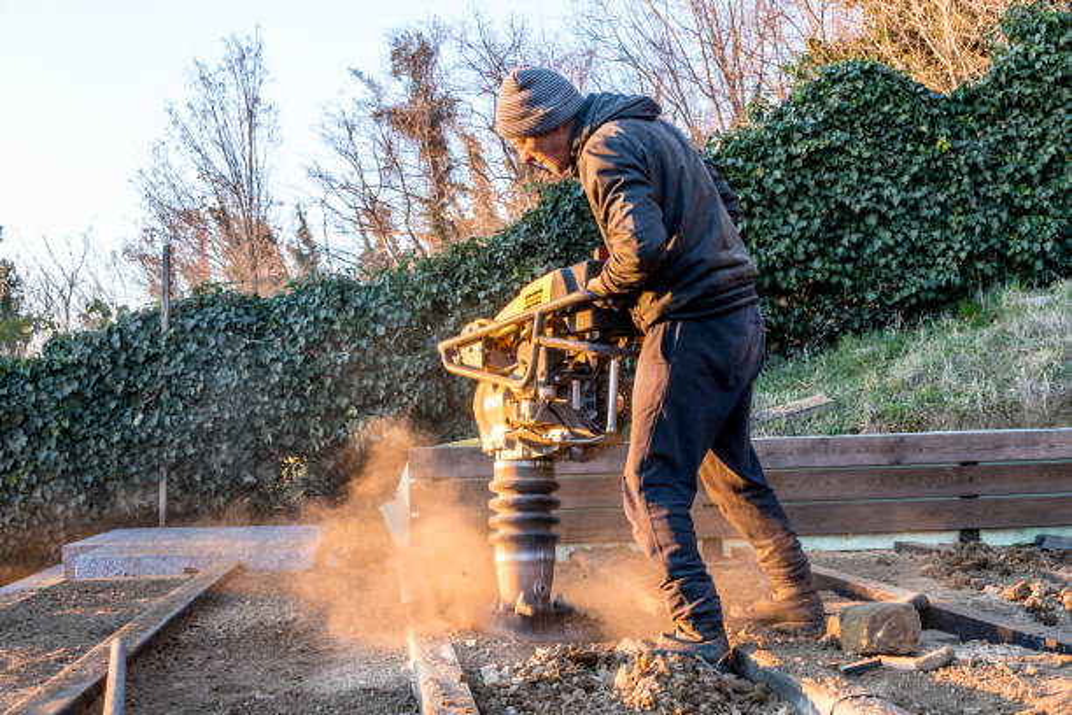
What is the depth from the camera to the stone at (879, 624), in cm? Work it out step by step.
Edge pixels: (837, 628), (921, 628)
Real size across the view: about 24.7 cm
Apparent size = 921 - 837 = 84 px
Focal length: about 870 px
Distance = focal length * real size / apparent size = 870 * 24.7 / 84 = 255.8 cm
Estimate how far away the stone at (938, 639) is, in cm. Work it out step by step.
Edge pixels: (920, 640), (961, 641)
Real size across the view: about 13.5 cm
Apparent size = sqrt((961 - 920)^2 + (641 - 640)^2) = 41 px
Distance = focal length * real size / apparent size = 870 * 13.5 / 41 = 286.5 cm
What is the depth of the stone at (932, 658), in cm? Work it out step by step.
Edge pixels: (916, 667), (956, 651)
Real size across the view: about 11.9 cm
Apparent size = sqrt((956 - 916)^2 + (667 - 651)^2) = 43 px
Distance = focal length * real size / apparent size = 870 * 11.9 / 43 = 240.8 cm
